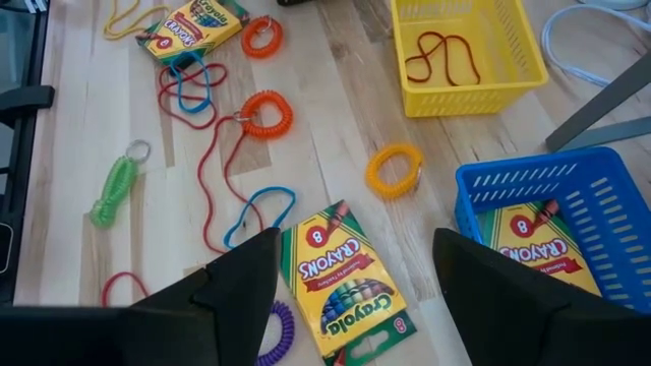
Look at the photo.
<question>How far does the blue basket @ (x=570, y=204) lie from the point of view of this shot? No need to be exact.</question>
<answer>256 mm</answer>
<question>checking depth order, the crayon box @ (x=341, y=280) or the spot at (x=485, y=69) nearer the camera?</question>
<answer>The crayon box @ (x=341, y=280)</answer>
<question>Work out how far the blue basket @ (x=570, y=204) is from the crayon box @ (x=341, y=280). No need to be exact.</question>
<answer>188 mm</answer>
